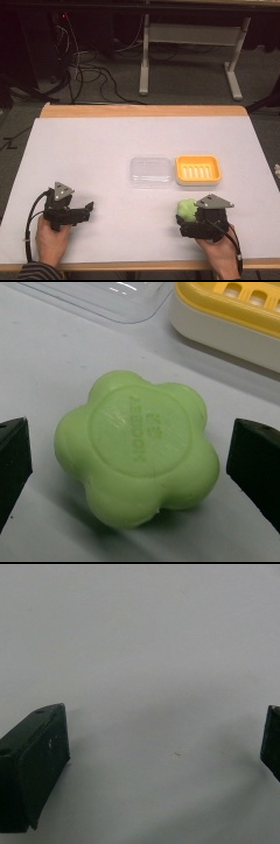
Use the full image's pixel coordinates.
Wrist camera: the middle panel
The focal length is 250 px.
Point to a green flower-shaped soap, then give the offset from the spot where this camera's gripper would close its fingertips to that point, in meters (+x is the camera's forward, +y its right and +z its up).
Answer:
(138, 450), offset (-0.022, 0.005, -0.004)

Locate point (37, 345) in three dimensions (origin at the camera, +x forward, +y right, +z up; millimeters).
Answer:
(154, -65, 49)

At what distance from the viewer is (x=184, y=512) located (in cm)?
11.7

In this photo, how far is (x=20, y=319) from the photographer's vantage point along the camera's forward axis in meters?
0.16

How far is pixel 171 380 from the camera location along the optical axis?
15.2 cm

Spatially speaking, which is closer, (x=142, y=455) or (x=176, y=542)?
(x=142, y=455)

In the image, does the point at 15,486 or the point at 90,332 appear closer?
the point at 15,486

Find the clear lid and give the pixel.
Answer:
(105, 296)

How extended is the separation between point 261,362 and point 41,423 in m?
0.13

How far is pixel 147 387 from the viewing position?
0.10 meters

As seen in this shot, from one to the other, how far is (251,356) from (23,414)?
0.13m

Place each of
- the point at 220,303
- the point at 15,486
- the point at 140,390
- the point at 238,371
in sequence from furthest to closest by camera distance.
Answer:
the point at 238,371, the point at 220,303, the point at 140,390, the point at 15,486

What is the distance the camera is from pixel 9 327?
0.16 meters

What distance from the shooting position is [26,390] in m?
0.14

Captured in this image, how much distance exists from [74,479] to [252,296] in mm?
171

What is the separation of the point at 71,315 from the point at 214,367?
0.10m

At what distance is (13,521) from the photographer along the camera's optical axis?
4.11 inches

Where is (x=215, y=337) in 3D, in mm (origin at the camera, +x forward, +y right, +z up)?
(149, 42, 48)

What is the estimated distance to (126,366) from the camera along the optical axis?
0.502 ft
